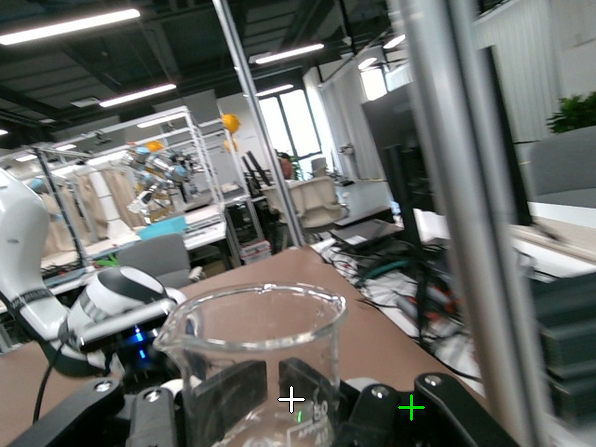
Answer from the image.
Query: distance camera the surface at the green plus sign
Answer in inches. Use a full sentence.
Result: Seen from the camera, the surface at the green plus sign lies at a depth of 4.0 inches.
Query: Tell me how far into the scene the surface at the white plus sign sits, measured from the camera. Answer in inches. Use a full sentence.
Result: From the viewpoint of this photo, the surface at the white plus sign is 4.0 inches away.
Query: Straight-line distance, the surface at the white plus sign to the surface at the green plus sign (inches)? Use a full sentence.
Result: Measured in 3D, the distance from the surface at the white plus sign to the surface at the green plus sign is 1.4 inches.
